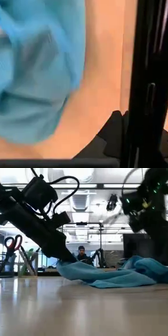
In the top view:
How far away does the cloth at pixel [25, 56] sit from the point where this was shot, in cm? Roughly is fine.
about 18 centimeters
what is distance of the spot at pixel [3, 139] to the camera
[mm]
about 266 millimeters
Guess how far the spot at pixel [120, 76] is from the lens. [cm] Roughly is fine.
about 19 centimeters
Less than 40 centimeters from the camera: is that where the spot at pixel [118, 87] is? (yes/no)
yes
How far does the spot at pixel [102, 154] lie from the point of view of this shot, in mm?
about 59 millimeters
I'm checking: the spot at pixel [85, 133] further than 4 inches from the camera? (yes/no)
yes
